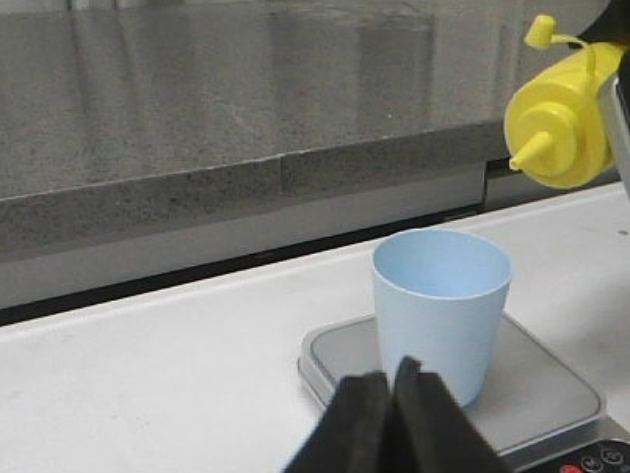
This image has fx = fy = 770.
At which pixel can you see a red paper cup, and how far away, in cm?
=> The camera can't see the red paper cup from here.
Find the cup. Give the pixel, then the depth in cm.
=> (442,306), 37 cm
